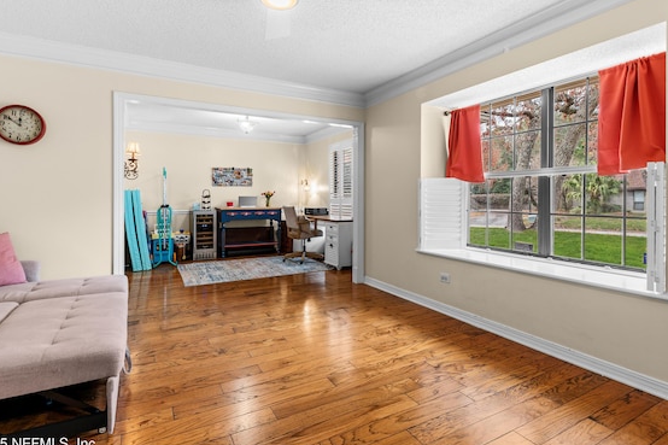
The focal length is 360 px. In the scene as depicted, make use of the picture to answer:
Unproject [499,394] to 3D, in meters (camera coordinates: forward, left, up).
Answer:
(2.07, -0.97, -1.00)

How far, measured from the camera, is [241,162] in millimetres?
7426

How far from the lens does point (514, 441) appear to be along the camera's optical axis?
5.50ft

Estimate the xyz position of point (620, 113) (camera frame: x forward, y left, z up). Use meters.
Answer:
(2.35, -1.98, 0.75)

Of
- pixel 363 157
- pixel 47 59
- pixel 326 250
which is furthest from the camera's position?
pixel 326 250

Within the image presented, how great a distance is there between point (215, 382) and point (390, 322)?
1623 mm

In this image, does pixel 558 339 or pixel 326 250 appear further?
pixel 326 250

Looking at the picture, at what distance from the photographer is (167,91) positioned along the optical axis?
3.62m

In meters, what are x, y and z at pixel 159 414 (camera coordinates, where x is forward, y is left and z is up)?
(1.96, 0.91, -1.00)

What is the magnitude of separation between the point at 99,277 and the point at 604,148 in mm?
3931

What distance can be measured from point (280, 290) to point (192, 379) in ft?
7.19

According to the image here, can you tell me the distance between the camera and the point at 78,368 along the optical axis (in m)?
1.61

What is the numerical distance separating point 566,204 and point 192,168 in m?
6.29

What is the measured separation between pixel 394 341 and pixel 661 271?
178cm

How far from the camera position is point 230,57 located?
343 centimetres

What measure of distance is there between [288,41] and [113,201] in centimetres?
221

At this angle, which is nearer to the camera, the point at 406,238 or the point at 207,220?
the point at 406,238

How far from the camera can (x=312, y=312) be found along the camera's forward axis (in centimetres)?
363

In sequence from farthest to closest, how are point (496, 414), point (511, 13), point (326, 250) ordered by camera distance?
point (326, 250), point (511, 13), point (496, 414)

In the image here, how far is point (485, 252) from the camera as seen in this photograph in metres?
3.65

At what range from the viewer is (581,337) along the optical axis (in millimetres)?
2393

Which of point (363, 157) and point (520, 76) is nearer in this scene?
point (520, 76)

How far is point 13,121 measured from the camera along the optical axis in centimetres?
308
